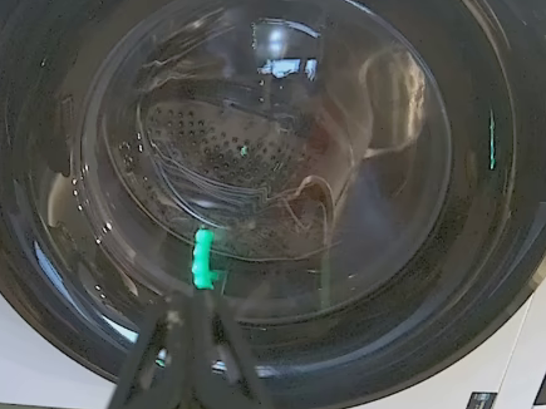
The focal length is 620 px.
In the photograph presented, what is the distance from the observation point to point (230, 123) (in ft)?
1.615

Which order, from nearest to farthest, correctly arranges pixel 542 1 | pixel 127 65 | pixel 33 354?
pixel 542 1, pixel 127 65, pixel 33 354

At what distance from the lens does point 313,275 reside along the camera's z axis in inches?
21.65

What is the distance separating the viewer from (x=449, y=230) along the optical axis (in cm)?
49.9

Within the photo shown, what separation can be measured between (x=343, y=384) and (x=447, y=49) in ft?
1.001

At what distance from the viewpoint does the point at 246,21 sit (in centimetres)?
44.4

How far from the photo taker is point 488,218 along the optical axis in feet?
1.576

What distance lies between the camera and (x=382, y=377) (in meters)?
0.555

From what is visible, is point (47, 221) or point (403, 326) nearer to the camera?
point (47, 221)

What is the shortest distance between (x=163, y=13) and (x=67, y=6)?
0.218 ft

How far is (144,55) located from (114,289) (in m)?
0.205

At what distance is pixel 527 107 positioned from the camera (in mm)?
428

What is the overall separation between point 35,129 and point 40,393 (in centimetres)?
33.4

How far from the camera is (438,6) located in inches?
15.99

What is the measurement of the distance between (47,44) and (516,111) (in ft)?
1.062

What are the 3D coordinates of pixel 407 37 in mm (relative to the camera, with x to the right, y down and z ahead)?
(89, -113, 433)

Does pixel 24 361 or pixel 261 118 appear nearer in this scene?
pixel 261 118

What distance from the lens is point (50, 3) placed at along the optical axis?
40.5 centimetres

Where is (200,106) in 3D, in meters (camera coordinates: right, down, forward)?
(-0.058, -0.078, 0.486)

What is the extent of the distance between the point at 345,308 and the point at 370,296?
0.025 metres

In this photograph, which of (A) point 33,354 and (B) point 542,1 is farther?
(A) point 33,354

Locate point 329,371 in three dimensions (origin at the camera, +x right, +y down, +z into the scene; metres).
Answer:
(0.051, 0.153, 0.564)

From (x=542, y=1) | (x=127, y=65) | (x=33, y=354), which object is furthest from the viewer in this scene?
(x=33, y=354)
